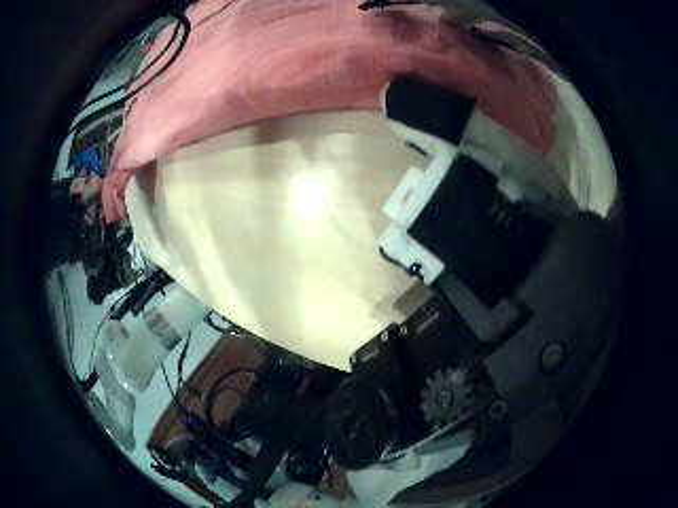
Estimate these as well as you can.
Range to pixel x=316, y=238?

92 mm.

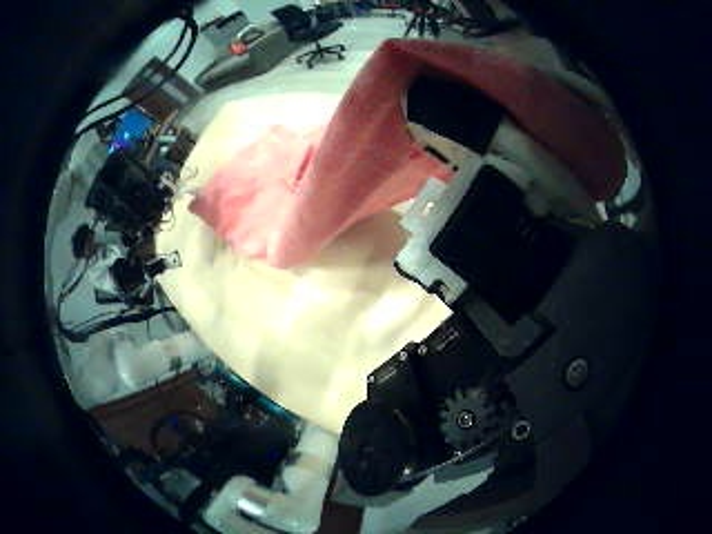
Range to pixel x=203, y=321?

352 mm.

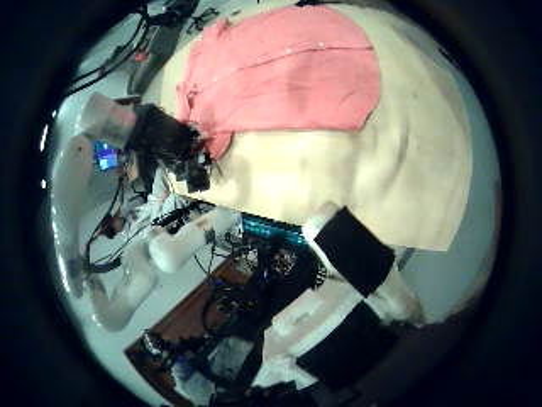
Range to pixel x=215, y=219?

416 mm.

